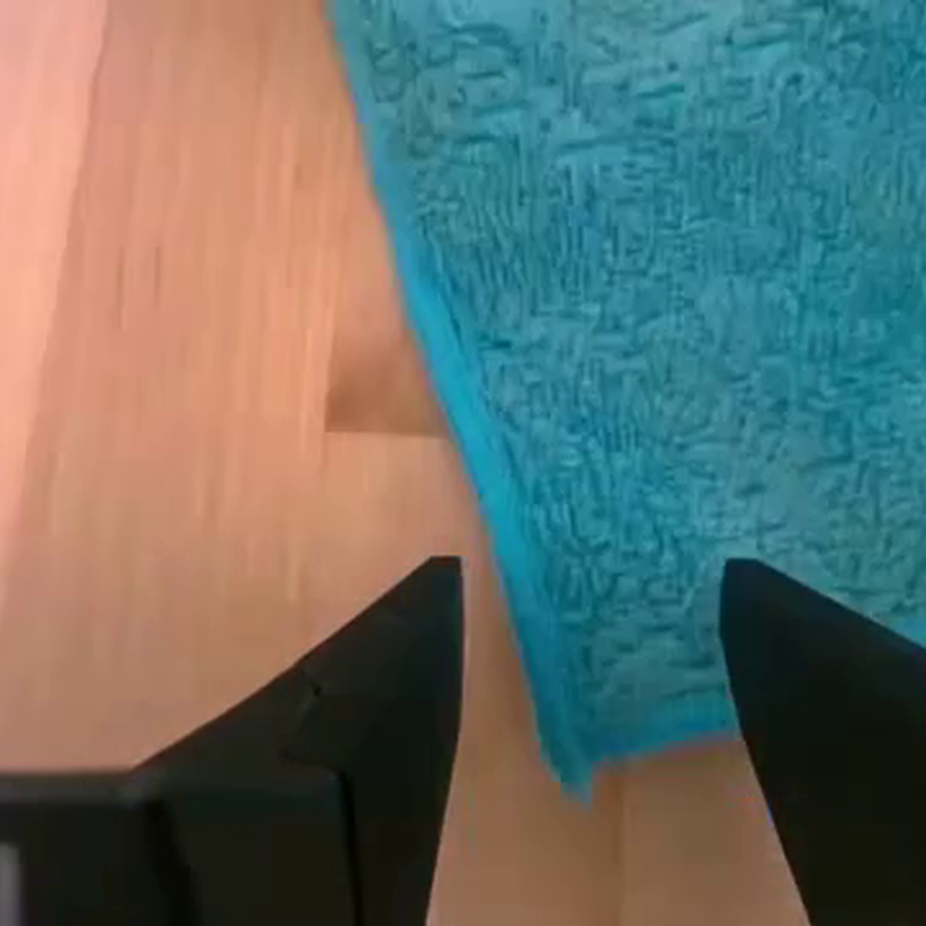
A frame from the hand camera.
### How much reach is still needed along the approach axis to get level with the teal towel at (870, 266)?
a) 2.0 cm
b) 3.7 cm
b

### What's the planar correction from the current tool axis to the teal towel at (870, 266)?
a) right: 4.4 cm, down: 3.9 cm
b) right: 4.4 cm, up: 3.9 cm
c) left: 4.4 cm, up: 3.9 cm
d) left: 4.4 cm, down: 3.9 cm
b

